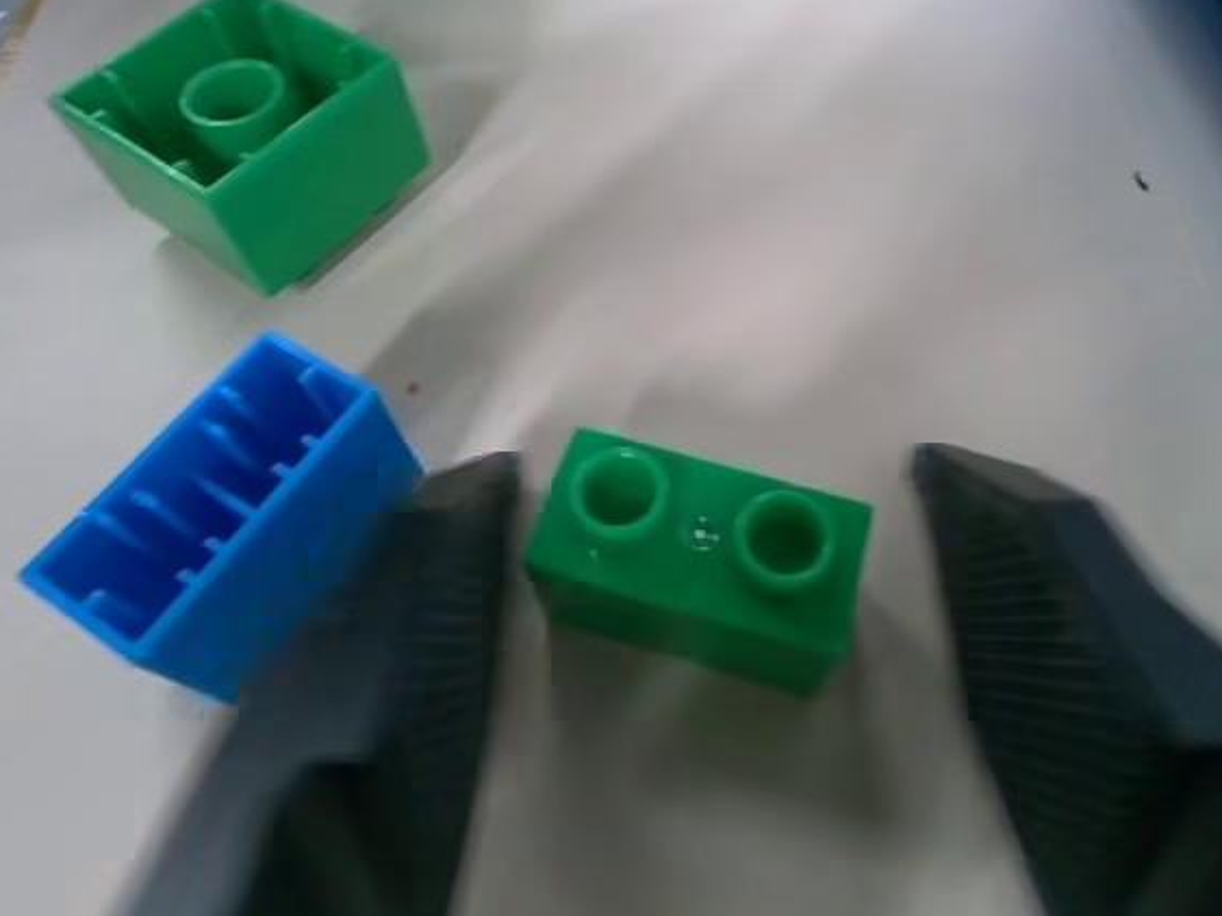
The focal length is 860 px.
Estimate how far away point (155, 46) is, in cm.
11.5
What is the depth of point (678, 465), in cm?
9.0
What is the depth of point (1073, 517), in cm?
8.0
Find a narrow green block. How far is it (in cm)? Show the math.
Pixel: (699, 558)
Edges: (536, 519), (856, 605)
Size in the image = √((856 − 536)² + (605 − 519)²) = 331 px
Physical size ≈ 3.3 cm
Depth = focal length × physical size / size in the image = 860 × 3.3 / 331 = 8.6 cm
